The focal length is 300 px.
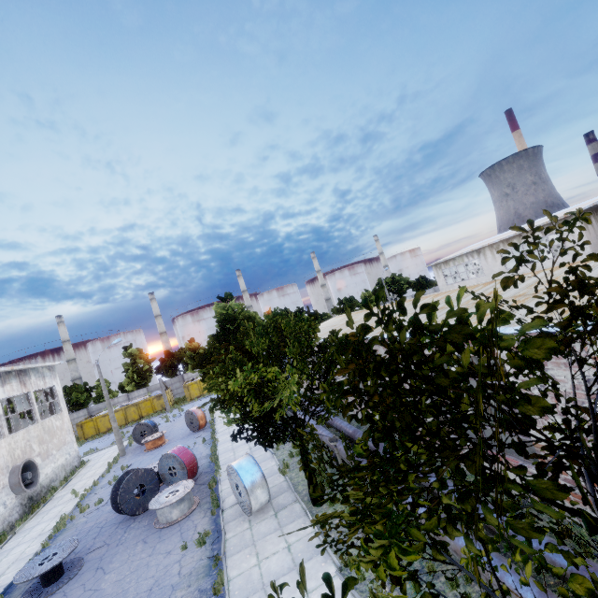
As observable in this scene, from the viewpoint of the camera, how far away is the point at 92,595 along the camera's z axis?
10.4 metres

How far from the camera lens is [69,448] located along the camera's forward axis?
27281mm

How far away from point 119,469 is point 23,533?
6.29 meters

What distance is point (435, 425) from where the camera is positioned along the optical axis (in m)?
2.45

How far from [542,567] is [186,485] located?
1526cm

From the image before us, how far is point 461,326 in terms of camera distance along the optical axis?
202 centimetres

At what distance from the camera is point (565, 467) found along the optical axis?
11.0 feet

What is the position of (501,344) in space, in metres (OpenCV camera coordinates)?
(1.66, 0.37, 2.46)

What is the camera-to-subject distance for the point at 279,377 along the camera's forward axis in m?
9.30

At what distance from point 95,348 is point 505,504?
90411 millimetres

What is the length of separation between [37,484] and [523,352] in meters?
29.9

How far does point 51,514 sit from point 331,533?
65.5ft

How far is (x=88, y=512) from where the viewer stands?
1739cm

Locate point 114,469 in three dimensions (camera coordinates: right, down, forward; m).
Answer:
(-14.72, 13.60, 23.84)

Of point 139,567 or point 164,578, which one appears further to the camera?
point 139,567

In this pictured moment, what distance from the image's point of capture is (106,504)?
58.1 ft

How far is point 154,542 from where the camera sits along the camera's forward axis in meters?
12.4

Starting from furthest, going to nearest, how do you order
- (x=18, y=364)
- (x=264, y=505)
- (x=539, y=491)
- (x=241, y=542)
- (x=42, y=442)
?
(x=18, y=364)
(x=42, y=442)
(x=264, y=505)
(x=241, y=542)
(x=539, y=491)

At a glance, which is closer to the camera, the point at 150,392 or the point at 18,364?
the point at 150,392

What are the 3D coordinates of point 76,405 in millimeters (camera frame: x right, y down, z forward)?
(-37056, 17635, 49719)

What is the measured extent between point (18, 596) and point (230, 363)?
12866 mm

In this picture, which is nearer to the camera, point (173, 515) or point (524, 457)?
point (524, 457)

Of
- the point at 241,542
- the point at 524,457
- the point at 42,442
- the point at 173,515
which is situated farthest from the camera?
the point at 42,442
